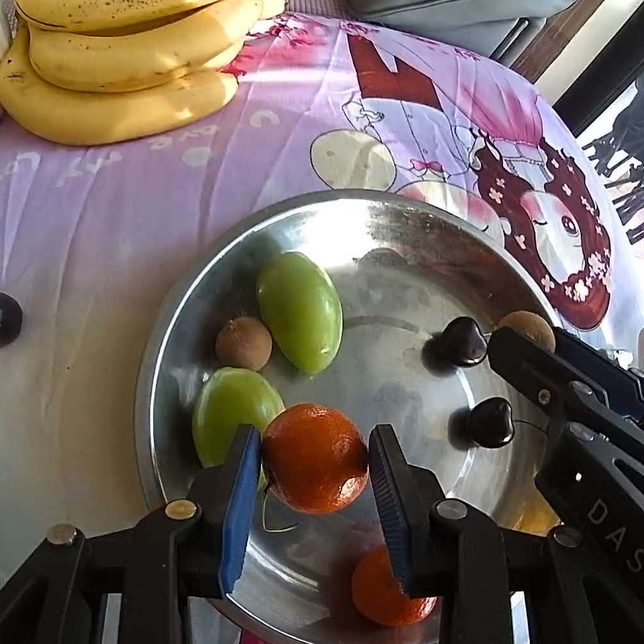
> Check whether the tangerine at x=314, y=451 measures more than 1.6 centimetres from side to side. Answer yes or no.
yes
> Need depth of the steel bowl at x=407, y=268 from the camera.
around 0.225 metres
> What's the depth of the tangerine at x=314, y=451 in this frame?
around 0.114 metres
